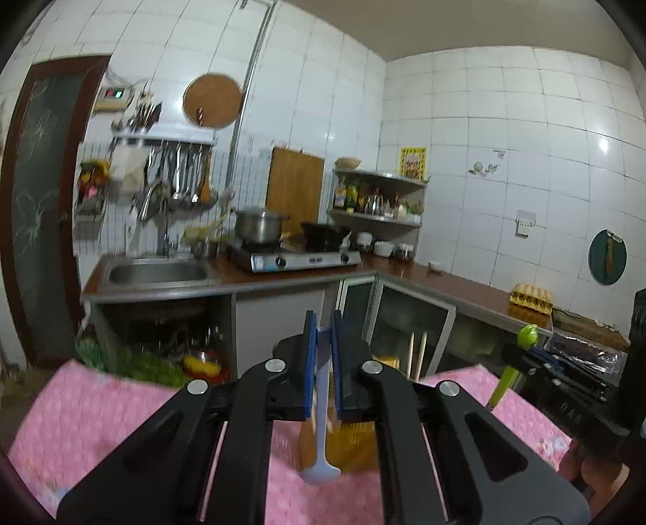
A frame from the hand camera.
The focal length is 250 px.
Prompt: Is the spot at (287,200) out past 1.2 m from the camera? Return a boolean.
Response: True

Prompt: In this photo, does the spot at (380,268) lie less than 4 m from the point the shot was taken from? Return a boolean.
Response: True

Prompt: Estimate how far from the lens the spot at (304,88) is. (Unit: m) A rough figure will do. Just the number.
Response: 1.5

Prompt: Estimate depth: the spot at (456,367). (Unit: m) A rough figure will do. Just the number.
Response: 1.2

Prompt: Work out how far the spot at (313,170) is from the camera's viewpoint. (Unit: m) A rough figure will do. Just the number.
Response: 1.7

